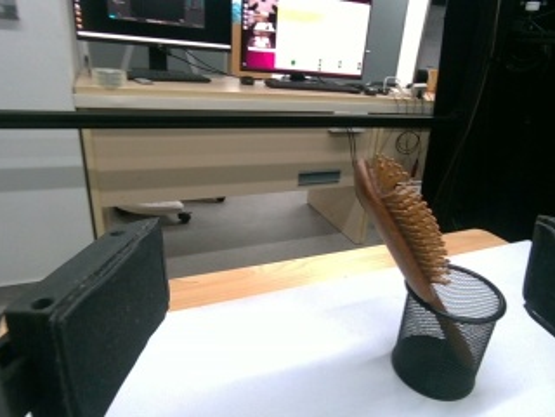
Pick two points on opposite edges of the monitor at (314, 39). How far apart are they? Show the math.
Physical span ≈ 60.1 cm
Endpoints: (241, 39), (365, 39)
Span in the image = 365 - 241 = 124 px
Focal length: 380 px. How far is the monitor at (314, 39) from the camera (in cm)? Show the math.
Distance from the camera = focal length · physical span / span in the image = 380 · 60.1 / 124 = 184.2 cm
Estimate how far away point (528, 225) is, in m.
1.51
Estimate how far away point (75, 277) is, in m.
0.07
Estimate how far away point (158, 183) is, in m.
1.41
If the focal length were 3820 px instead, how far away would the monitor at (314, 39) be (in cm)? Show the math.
Distance from the camera = focal length · physical span / span in the image = 3820 · 60.1 / 124 = 1851.5 cm
